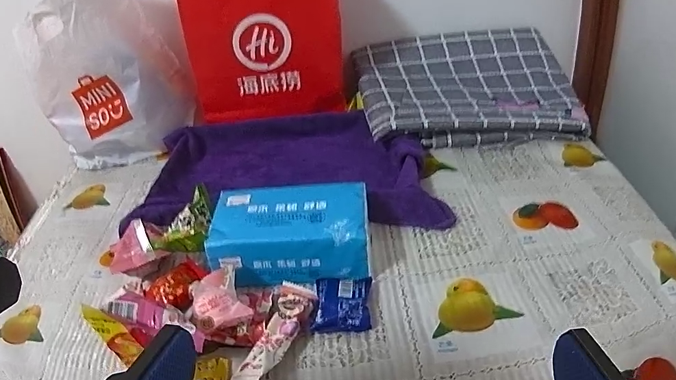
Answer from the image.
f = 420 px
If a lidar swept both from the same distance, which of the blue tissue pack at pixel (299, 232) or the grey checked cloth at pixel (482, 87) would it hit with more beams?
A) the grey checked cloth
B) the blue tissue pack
A

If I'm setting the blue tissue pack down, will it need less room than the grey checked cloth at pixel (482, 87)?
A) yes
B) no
A

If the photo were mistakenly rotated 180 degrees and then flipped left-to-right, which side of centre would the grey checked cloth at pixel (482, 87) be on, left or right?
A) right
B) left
A

